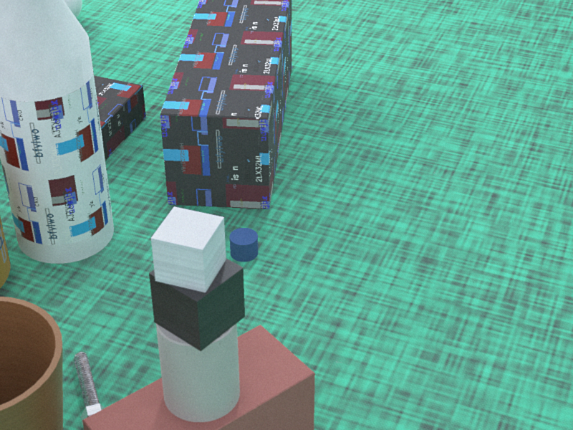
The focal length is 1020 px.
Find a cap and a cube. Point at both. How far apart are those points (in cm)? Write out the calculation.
Cap: pixel (243, 244), depth ≈ 64.4 cm
Cube: pixel (200, 307), depth ≈ 44.0 cm
Offset in the image plane ≈ 2.3 cm
Depth offset = 64.4 - 44.0 = 20.4 cm
Straight-line distance = sqrt(offset in the image plane^2 + depth offset^2) = sqrt(2.3^2 + 20.4^2) = 20.5 cm
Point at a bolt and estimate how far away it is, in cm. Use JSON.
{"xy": [87, 385], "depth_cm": 55.4}
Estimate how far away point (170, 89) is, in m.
0.683
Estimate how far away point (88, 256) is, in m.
0.657
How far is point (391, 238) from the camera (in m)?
0.672
